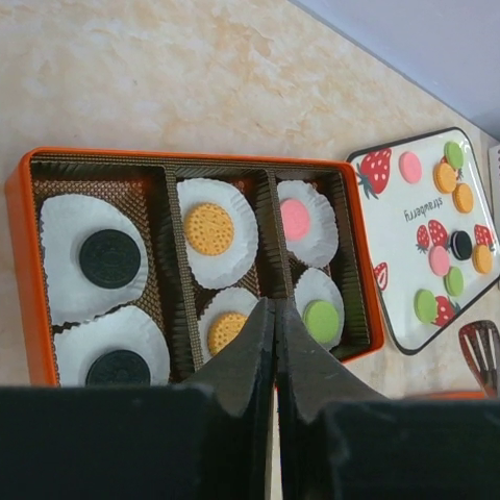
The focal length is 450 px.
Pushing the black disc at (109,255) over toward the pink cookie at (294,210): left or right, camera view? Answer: right
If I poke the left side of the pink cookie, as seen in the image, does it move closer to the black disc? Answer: no
